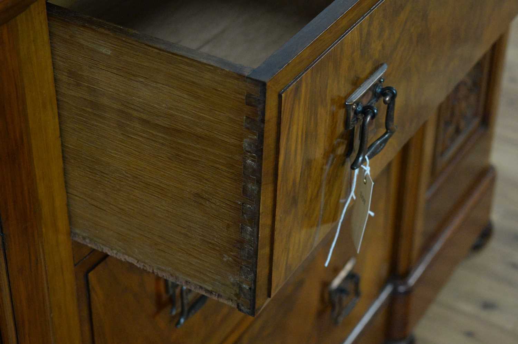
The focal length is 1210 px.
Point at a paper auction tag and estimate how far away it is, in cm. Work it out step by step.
Position in the image: (361, 208)
Opposite edges: (358, 252), (366, 174)
Apparent size = √((366 - 358)² + (252 - 174)²) = 78 px
Physical size ≈ 4.7 cm
Depth = focal length × physical size / apparent size = 1210 × 4.7 / 78 = 72.9 cm
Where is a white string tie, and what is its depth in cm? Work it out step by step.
Position in the image: (346, 206)
Opposite edges: (325, 266), (367, 158)
Apparent size = √((367 - 325)² + (266 - 158)²) = 116 px
Physical size ≈ 6.8 cm
Depth = focal length × physical size / apparent size = 1210 × 6.8 / 116 = 70.9 cm
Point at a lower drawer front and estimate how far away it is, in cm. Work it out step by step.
Position in the image: (215, 321)
Opposite edges: (83, 318), (389, 274)
Apparent size = √((389 - 83)² + (318 - 274)²) = 309 px
Physical size ≈ 22.5 cm
Depth = focal length × physical size / apparent size = 1210 × 22.5 / 309 = 88.1 cm
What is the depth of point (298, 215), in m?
0.662
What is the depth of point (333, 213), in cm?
70.4
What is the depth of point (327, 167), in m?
0.673
